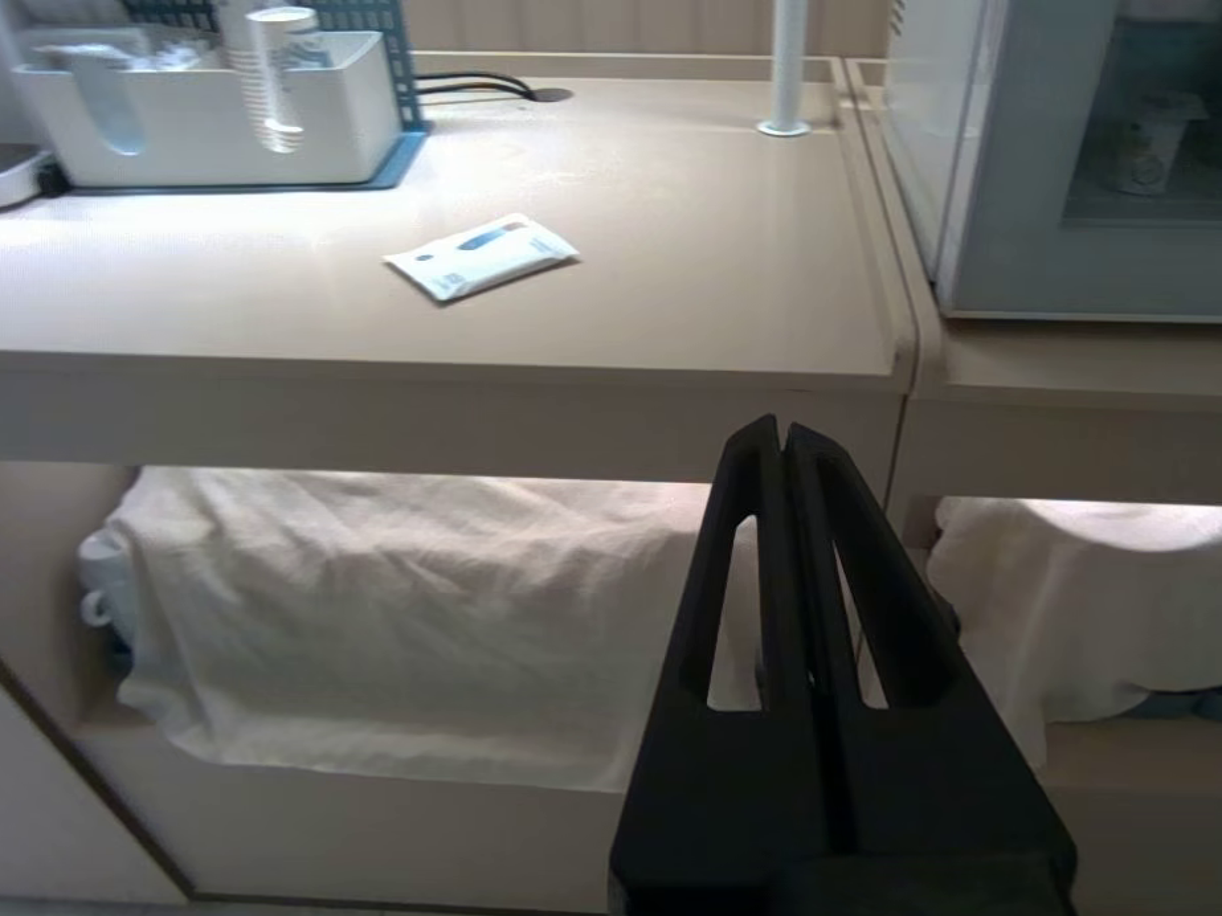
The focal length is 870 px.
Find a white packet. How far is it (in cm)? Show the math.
Pixel: (503, 249)
Endpoints: (413, 280), (554, 233)
Apparent size = sqrt((554 - 413)^2 + (280 - 233)^2) = 149 px
True size: about 12.1 cm
Depth = focal length * true size / apparent size = 870 * 12.1 / 149 = 70.7 cm
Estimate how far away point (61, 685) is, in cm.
91.2
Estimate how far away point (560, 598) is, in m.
0.87
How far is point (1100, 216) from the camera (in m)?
0.56
